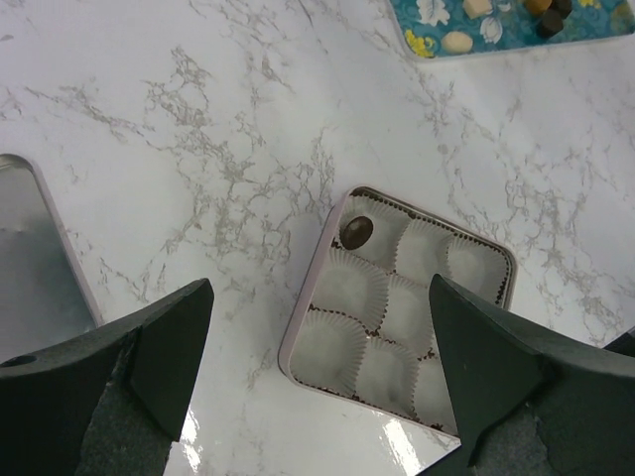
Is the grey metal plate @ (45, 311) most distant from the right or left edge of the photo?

right

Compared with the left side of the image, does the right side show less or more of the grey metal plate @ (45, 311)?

less

